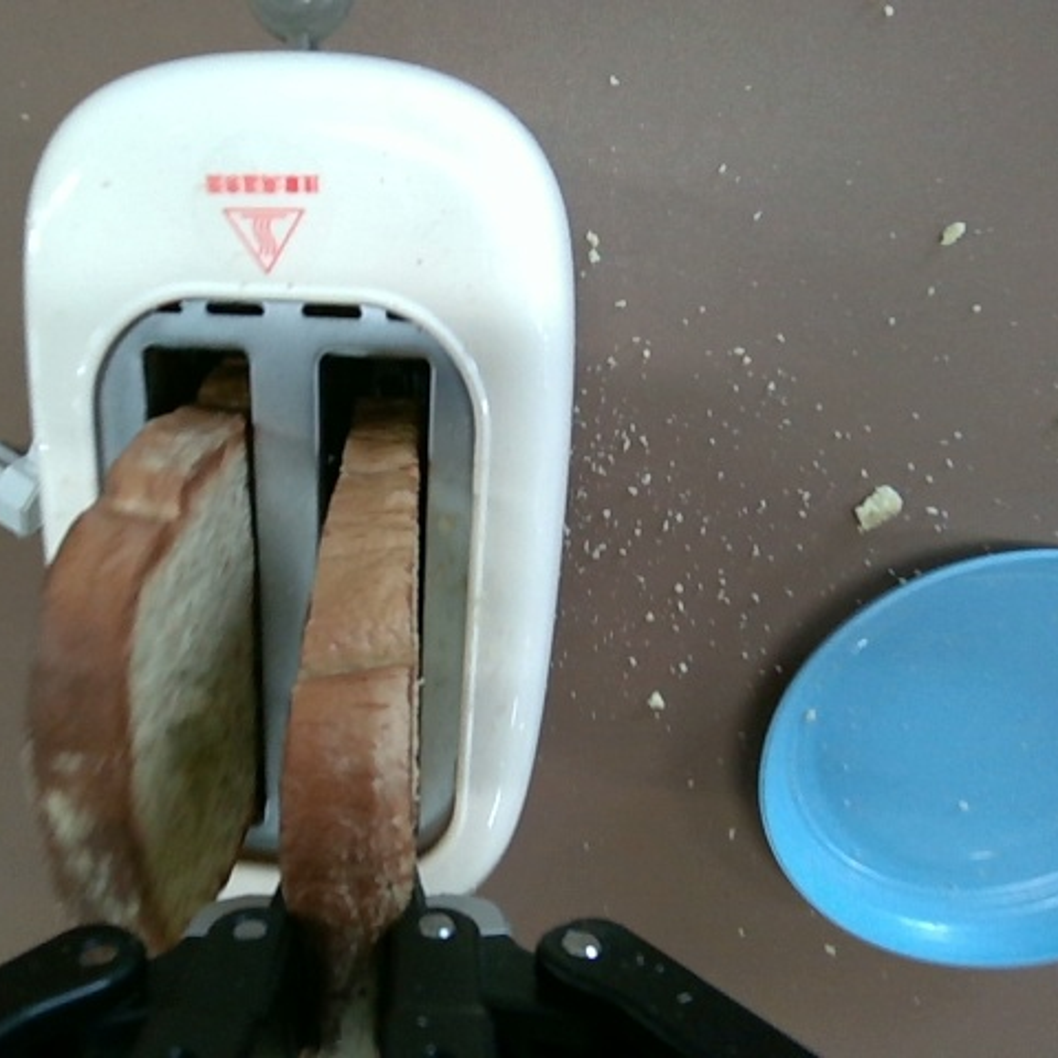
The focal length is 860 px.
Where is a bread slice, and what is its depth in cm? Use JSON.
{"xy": [351, 737], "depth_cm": 11.9}
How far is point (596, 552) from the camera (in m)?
0.363
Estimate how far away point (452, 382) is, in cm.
18.9
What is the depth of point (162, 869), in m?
0.163
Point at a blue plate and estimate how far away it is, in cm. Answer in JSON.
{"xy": [935, 761], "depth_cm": 37.1}
